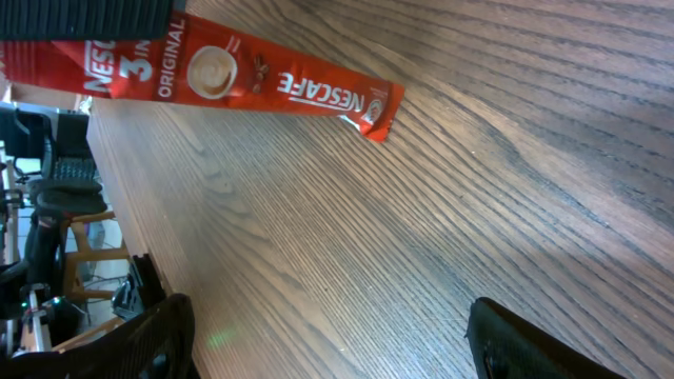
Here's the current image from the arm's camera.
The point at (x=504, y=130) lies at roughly 0.15m from the camera.
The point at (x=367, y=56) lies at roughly 0.20m from the camera.
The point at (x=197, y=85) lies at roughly 0.11m from the camera.
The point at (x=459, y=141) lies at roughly 0.17m from the camera.
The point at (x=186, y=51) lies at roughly 0.11m from the camera.
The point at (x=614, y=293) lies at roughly 0.13m from the camera.
